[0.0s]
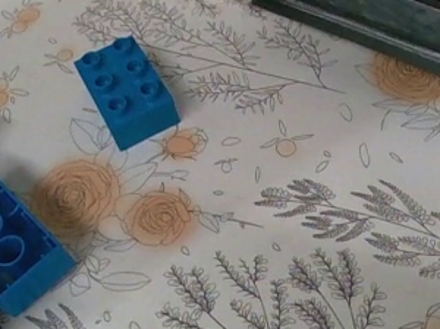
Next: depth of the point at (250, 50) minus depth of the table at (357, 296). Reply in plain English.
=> About 7.4 centimetres.
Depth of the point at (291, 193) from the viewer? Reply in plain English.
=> 24.8 centimetres.
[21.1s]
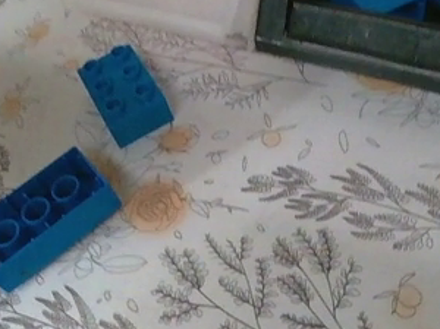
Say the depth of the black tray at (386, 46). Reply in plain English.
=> About 25.2 centimetres.
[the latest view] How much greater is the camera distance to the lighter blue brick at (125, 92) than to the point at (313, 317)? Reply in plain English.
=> Roughly 6.1 centimetres.
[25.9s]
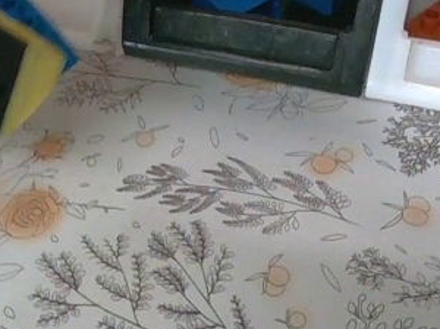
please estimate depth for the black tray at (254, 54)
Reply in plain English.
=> About 27.0 centimetres.
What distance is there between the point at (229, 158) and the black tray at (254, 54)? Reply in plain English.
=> They're about 5.1 centimetres apart.
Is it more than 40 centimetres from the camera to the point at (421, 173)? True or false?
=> false
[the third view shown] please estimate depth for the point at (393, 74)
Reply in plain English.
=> Roughly 24.8 centimetres from the viewpoint.
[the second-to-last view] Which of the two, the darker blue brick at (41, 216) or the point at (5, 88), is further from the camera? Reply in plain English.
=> The more distant is the point at (5, 88).
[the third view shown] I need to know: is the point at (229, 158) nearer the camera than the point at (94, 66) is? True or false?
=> true
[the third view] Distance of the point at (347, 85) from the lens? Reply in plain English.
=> Looks like 25.6 centimetres.
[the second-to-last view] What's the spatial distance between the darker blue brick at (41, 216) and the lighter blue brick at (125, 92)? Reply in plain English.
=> I'd say 7.4 centimetres.
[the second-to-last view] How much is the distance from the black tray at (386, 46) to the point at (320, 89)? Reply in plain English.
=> Just about 4.8 centimetres.
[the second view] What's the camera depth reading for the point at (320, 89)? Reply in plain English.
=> About 29.1 centimetres.
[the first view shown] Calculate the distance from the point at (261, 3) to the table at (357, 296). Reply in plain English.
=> The distance is about 13.7 centimetres.
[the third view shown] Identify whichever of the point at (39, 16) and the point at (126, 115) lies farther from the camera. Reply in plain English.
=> Probably the point at (126, 115).
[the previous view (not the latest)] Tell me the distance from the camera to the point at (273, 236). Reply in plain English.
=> The depth is 25.2 centimetres.
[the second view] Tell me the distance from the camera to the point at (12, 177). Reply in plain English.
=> That's 29.8 centimetres.
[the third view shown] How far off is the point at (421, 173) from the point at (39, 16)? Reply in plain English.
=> The distance is about 17.8 centimetres.
